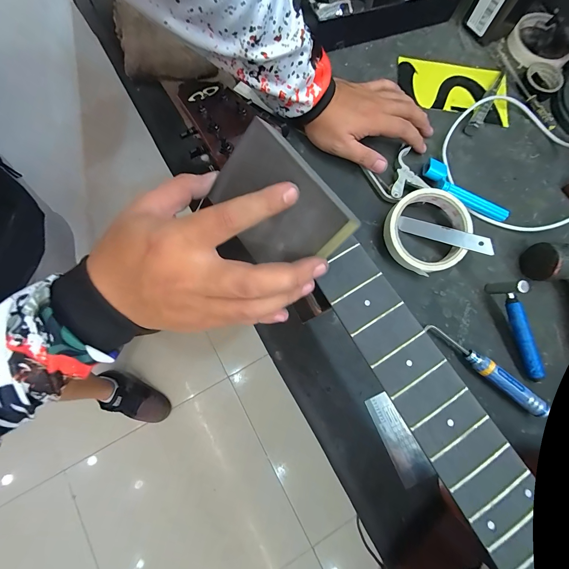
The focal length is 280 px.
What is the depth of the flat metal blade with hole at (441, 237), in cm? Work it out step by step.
Edges: (398, 222), (493, 248)
Real size ~ 11.3 cm
Size in pixels = sqrt((493 - 398)**2 + (248 - 222)**2) = 98 px
Depth = focal length * real size / size in pixels = 280 * 11.3 / 98 = 32.3 cm
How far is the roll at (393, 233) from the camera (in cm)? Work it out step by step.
Edges: (382, 232), (472, 232)
Real size ~ 10.2 cm
Size in pixels = 472 - 382 = 90 px
Depth = focal length * real size / size in pixels = 280 * 10.2 / 90 = 31.7 cm
